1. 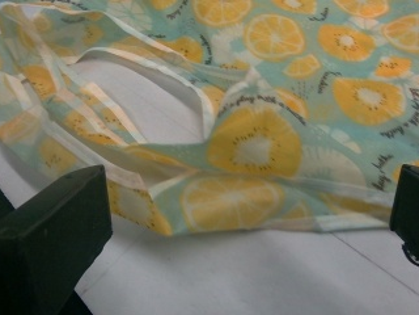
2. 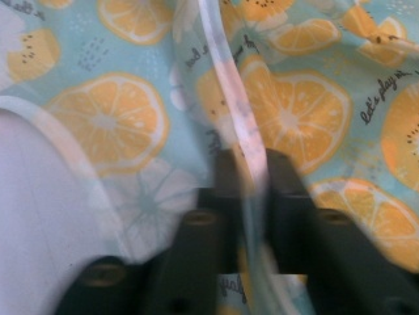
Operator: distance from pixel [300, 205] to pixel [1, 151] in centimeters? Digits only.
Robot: 10.4
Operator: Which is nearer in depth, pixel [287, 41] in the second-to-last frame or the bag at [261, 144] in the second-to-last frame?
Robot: bag at [261, 144] in the second-to-last frame
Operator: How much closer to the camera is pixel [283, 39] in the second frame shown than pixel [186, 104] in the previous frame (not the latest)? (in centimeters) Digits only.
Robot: 8.4
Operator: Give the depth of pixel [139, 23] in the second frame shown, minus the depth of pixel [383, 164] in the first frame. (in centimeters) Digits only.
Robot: -2.4
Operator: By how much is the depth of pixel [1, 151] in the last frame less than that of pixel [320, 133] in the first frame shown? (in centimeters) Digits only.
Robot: 4.0
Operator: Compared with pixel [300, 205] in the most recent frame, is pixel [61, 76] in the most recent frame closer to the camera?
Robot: no
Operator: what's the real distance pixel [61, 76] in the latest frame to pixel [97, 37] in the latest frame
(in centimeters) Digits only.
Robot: 2.4
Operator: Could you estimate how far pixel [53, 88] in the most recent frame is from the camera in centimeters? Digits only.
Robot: 12.4
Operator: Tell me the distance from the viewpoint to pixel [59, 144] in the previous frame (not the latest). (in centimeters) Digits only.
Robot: 14.8
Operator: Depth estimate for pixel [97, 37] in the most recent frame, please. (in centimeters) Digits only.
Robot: 13.2
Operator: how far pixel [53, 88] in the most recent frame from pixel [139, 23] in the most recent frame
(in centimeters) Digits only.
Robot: 4.8
